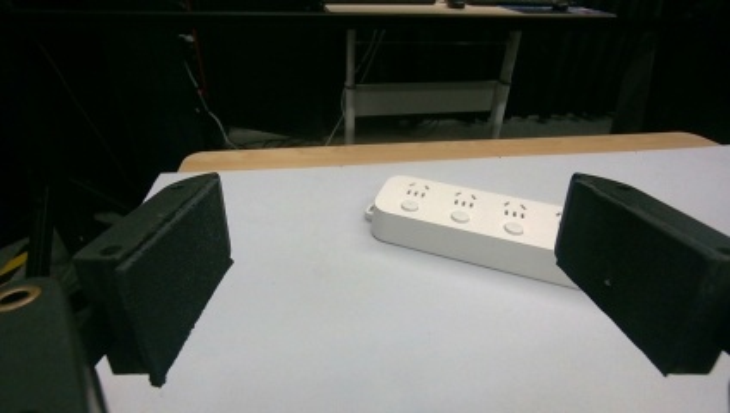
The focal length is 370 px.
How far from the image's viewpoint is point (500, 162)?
46.3 centimetres

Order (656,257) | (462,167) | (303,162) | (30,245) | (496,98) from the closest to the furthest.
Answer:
(656,257)
(462,167)
(303,162)
(30,245)
(496,98)

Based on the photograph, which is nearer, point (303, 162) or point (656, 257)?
point (656, 257)

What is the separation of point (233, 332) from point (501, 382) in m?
0.166

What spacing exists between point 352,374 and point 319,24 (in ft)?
3.625

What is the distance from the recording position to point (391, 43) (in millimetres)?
2051

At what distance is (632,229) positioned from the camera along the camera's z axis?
0.246ft

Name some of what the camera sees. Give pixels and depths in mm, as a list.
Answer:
- strip (469,226): 293 mm

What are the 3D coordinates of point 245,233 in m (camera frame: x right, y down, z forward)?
(-0.104, 0.024, 0.329)

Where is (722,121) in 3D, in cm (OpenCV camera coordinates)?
(110.7, -26.1, 114.3)

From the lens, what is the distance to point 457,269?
0.297m

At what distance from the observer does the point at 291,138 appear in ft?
6.734

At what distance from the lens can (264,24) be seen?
1.070 m

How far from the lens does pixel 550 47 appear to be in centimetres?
241.3

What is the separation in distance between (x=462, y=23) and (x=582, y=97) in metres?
1.929

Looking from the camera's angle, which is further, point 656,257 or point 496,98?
point 496,98

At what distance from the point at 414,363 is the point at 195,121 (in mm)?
1441

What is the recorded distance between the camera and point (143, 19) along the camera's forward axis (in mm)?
1005
